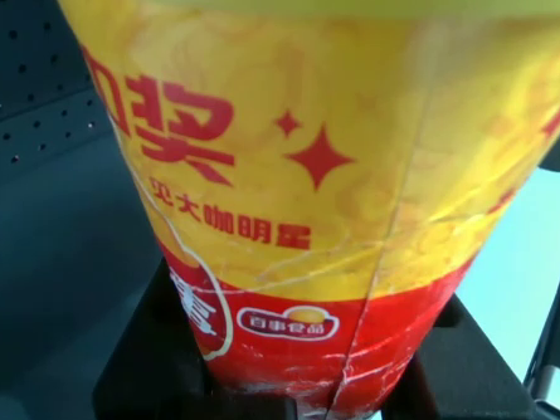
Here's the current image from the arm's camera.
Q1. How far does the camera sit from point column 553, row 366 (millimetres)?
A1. I'd estimate 446 millimetres.

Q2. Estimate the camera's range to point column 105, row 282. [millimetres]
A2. Roughly 293 millimetres.

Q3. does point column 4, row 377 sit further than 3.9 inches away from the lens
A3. Yes

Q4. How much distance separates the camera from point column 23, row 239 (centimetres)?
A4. Close to 29.4 centimetres.

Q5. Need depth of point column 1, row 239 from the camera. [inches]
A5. 11.4 inches or so.

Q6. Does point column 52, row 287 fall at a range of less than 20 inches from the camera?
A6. Yes

